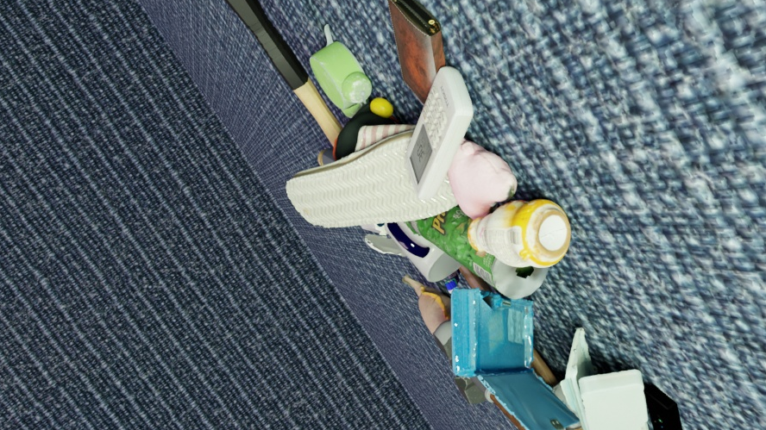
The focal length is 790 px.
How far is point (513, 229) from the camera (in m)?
0.721
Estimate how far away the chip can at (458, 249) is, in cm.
90.0
